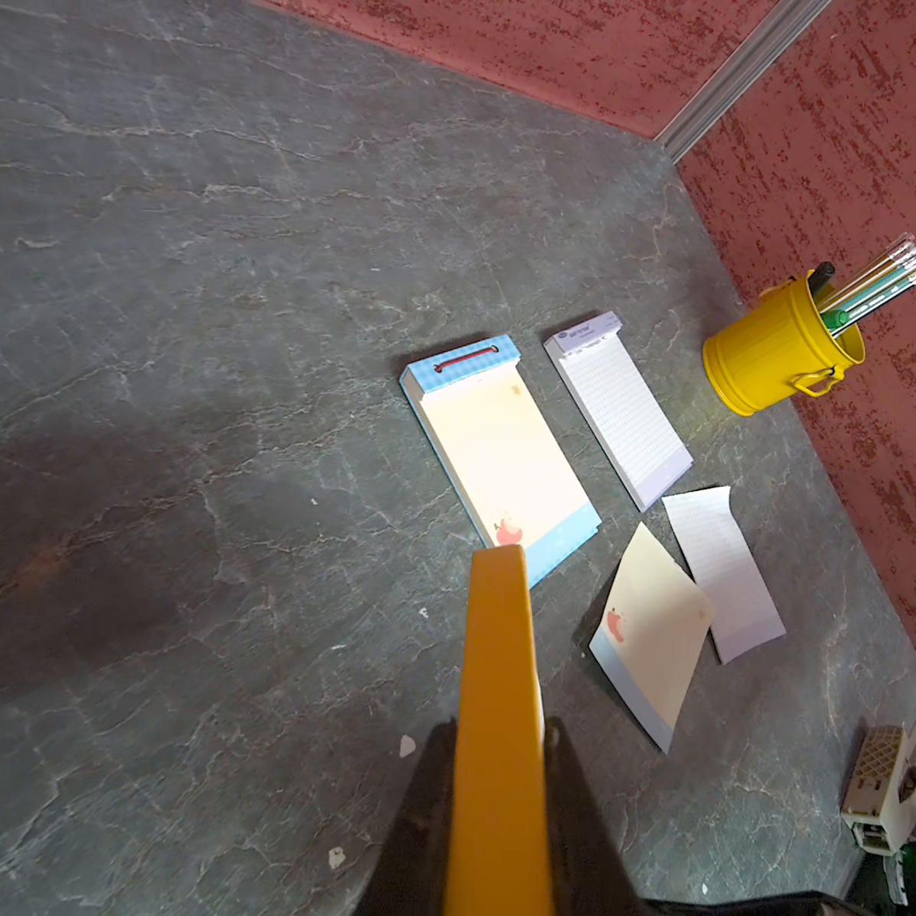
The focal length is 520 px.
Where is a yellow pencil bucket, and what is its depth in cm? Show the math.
Location: (778, 354)
Opposite edges: (748, 314), (817, 396)
Size in pixels = sqrt((817 - 748)^2 + (396 - 314)^2) = 107 px
Actual size ≈ 10.0 cm
Depth = focal length * actual size / size in pixels = 520 * 10.0 / 107 = 48.6 cm
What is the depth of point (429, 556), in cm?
29.2
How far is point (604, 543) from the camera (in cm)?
37.5
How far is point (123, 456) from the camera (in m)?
0.226
